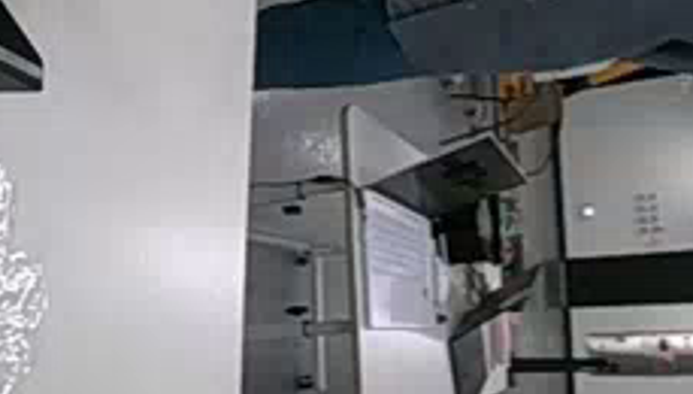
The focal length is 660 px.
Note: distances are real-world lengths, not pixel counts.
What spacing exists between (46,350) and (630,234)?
30.679 ft

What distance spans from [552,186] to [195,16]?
925.5cm

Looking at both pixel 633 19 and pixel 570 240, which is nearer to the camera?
pixel 633 19

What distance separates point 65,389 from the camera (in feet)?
1.262

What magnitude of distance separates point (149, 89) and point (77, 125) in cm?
8.3

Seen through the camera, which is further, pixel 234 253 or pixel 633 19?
pixel 633 19

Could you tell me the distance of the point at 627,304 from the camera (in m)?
8.833

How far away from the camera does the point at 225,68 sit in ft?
1.945

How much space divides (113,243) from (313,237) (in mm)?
1989

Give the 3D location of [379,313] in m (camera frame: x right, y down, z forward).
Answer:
(0.056, 0.202, 1.123)

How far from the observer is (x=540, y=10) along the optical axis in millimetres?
931

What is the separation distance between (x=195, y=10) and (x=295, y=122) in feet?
6.543

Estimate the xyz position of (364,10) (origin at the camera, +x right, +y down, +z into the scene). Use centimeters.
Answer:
(2.7, -28.7, 104.7)

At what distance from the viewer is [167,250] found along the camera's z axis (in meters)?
0.488

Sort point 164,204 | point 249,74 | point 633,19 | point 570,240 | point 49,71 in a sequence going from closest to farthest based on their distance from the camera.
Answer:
point 49,71 < point 164,204 < point 249,74 < point 633,19 < point 570,240

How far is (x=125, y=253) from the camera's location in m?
0.448

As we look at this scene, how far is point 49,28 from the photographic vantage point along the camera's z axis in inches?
16.32

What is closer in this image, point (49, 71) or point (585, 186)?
point (49, 71)

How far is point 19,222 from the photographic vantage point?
37.1cm

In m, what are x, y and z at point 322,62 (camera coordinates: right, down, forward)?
(-0.042, -0.225, 1.128)

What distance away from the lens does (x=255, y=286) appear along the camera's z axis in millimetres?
2069

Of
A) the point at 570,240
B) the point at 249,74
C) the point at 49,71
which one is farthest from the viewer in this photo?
the point at 570,240

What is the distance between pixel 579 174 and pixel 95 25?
9398mm
